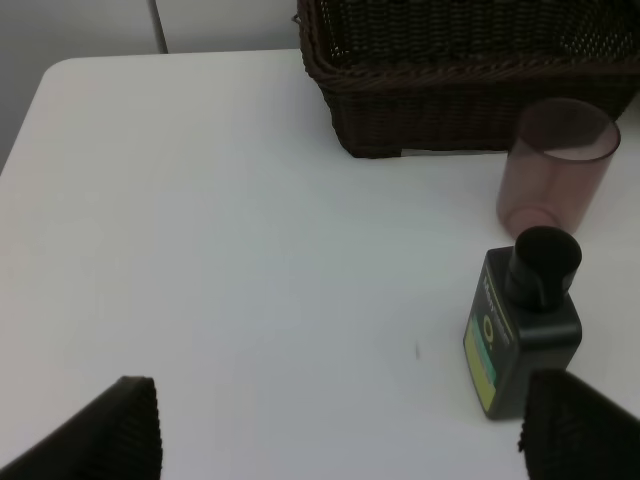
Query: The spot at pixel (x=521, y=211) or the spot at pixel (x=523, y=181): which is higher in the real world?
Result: spot at pixel (x=523, y=181)
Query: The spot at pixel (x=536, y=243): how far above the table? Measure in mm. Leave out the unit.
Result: 133
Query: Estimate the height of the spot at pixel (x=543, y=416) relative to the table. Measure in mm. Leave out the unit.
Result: 268
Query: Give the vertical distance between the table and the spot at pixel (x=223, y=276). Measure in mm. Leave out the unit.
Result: 0
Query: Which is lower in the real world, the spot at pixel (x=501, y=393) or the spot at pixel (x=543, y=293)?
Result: spot at pixel (x=501, y=393)
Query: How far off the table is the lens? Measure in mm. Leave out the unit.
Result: 371
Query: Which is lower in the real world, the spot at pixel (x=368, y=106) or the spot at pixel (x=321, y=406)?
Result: spot at pixel (x=321, y=406)
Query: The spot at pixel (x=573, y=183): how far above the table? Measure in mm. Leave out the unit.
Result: 75
